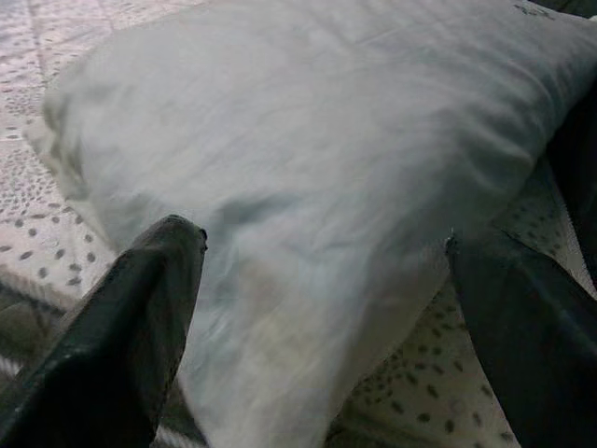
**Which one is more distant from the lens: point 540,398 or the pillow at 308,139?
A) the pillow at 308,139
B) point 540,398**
A

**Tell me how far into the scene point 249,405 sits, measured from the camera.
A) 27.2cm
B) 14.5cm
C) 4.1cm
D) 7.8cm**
B

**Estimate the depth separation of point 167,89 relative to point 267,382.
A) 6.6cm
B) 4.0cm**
A

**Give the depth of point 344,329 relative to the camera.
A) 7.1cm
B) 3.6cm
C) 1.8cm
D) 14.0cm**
D

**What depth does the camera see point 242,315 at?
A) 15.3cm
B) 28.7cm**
A

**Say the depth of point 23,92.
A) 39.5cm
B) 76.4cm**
A

